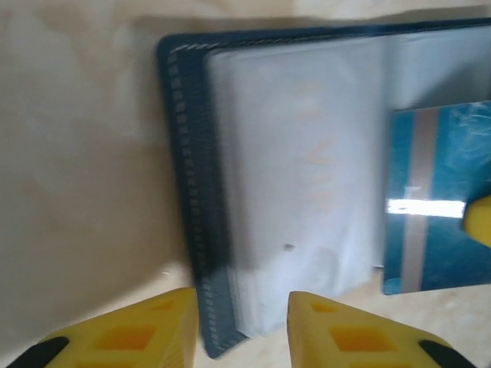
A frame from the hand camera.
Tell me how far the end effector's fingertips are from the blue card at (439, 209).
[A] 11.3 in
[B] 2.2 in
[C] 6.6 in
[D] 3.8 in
[D]

